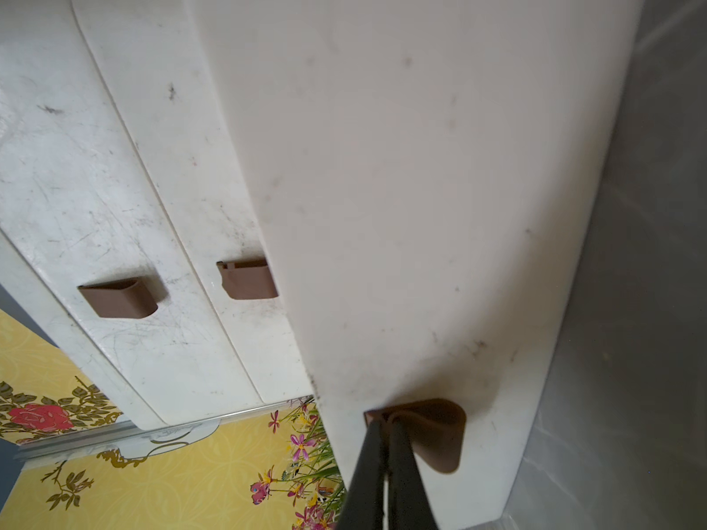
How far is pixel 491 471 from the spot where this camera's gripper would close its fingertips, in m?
0.061

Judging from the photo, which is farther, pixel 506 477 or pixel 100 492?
pixel 100 492

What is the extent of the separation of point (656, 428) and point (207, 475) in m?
0.839

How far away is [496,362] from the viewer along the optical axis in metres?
0.089

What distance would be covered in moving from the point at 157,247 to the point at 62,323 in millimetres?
80

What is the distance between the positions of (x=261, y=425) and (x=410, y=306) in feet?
2.556

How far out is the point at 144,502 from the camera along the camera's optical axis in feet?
2.209

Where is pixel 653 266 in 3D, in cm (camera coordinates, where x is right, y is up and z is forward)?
(6.1, 0.0, 5.5)

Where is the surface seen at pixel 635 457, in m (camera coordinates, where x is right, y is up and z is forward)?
(0.067, -0.043, 0.064)

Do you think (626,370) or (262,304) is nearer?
(626,370)

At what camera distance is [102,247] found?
0.586 feet

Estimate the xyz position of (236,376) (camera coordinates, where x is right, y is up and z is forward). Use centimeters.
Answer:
(-8.7, -7.9, 23.4)

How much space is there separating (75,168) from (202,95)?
2.86 inches

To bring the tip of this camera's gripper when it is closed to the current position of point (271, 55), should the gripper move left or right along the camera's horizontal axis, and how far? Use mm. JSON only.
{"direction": "left", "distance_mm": 22}

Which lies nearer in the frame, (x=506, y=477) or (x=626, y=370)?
(x=626, y=370)

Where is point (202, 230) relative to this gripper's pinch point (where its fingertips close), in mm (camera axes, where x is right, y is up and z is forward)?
(-94, 69, 83)

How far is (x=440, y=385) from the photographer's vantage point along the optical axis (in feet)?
0.297

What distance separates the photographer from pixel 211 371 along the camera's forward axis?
0.752 feet

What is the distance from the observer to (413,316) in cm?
7.7

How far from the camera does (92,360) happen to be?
0.214 meters

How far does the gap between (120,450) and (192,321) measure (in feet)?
2.637

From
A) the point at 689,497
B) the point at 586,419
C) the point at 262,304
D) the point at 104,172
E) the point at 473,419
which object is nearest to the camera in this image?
the point at 689,497

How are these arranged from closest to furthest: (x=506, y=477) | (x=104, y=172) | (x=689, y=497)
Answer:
(x=689, y=497)
(x=506, y=477)
(x=104, y=172)

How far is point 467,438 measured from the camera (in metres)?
0.106

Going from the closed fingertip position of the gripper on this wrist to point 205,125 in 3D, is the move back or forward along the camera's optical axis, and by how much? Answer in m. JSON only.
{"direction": "forward", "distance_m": 0.059}

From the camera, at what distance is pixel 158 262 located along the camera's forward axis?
0.185 metres

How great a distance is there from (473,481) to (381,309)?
0.316 ft
